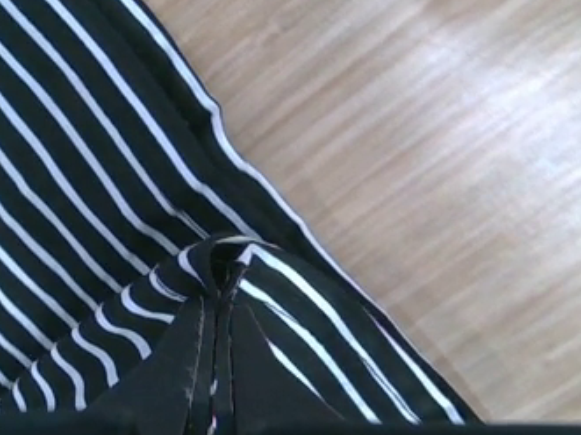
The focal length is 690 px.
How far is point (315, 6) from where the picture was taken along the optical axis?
0.18 meters

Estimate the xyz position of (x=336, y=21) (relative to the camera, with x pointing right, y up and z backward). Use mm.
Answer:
(11, 51, -181)

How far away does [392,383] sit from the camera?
0.665ft

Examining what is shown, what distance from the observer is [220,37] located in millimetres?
181

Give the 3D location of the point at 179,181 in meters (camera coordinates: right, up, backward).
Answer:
(-0.031, 0.010, -0.189)

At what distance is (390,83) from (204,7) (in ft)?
0.17

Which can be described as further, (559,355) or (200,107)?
(559,355)

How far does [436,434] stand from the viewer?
0.04 meters

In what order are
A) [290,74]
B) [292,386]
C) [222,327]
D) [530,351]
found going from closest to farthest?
[292,386]
[222,327]
[290,74]
[530,351]

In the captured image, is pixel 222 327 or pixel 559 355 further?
pixel 559 355

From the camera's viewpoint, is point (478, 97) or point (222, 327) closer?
point (222, 327)

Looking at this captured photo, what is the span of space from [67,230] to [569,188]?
140 millimetres

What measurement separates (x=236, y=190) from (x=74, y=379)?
0.248 feet

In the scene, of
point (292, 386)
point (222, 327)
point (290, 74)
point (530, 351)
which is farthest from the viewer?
point (530, 351)

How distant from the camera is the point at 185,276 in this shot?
0.19 m

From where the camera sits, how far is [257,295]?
192 mm

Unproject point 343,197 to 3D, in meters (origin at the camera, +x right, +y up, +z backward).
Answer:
(0.014, 0.005, -0.193)

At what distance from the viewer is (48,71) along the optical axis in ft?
0.60

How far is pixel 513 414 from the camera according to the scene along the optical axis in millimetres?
212

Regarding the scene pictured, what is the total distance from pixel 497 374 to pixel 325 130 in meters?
0.09

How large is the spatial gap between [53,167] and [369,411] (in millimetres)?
116

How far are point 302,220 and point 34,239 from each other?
0.257ft

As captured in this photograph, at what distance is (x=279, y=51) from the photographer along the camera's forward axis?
0.18m
